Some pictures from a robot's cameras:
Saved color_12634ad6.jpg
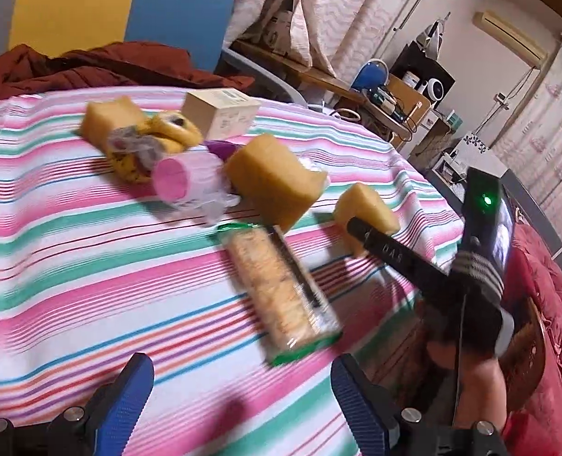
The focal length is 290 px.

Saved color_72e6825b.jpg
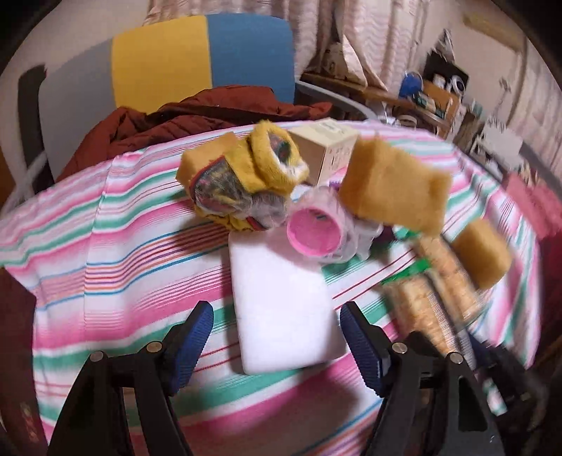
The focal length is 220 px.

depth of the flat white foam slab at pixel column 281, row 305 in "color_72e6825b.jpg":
11.7 cm
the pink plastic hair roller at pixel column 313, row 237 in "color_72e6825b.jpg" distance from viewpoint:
12.5 cm
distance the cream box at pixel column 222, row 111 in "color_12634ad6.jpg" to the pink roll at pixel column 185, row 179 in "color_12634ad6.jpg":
14.6 cm
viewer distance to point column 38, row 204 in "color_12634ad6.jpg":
15.7 cm
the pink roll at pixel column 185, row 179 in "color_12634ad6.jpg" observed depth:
18.8 cm
